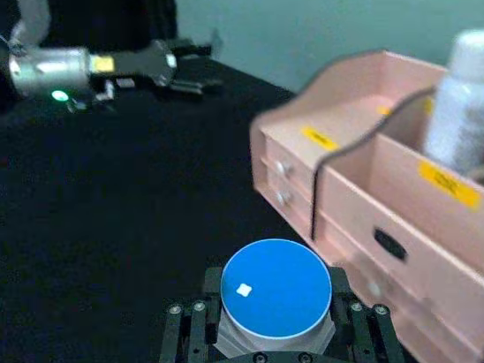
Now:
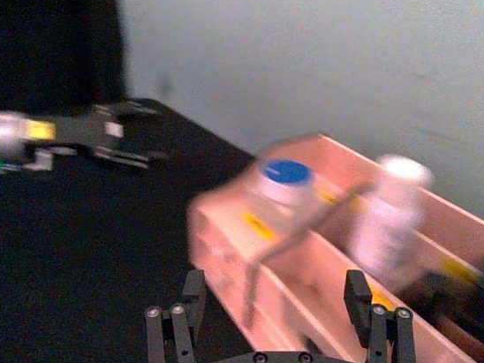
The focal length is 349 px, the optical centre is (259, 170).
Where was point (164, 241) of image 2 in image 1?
[224, 171]
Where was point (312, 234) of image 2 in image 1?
[378, 136]
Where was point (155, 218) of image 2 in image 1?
[214, 152]
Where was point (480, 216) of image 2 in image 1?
out of view
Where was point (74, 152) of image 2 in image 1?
[133, 85]
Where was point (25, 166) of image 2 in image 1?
[91, 99]
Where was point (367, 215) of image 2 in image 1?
[441, 101]
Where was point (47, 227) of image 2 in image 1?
[114, 163]
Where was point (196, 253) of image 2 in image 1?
[257, 176]
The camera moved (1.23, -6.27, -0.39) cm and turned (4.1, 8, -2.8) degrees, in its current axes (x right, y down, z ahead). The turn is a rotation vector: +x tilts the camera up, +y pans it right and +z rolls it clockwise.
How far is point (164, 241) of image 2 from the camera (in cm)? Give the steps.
In image 1: (224, 171)
Lens distortion: small
Without the rotation = (224, 171) rotated by (-4.1, -8, 2.8) degrees = (173, 193)
Disparity in y = 193 − 241 = -48 px
Pixels from centre = 193 − 170 = 23 px
Depth = (focal length × move down − pixels from centre × move ahead) ÷ disparity = (349 × (-6.27) − 23 × (-0.39)) ÷ (-48) = (-2188.23 − (-8.97)) ÷ (-48) = -2179.26 ÷ (-48) = 45.4 cm
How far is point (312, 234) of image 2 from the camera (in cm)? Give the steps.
In image 1: (378, 136)
Lens distortion: small
Without the rotation = (378, 136) rotated by (-4.1, -8, 2.8) degrees = (326, 166)
Disparity in y = 166 − 234 = -68 px
Pixels from centre = 166 − 170 = -4 px
Depth = (focal length × move down − pixels from centre × move ahead) ÷ disparity = (349 × (-6.27) − (-4) × (-0.39)) ÷ (-68) = (-2188.23 − 1.56) ÷ (-68) = -2189.79 ÷ (-68) = 32.2 cm
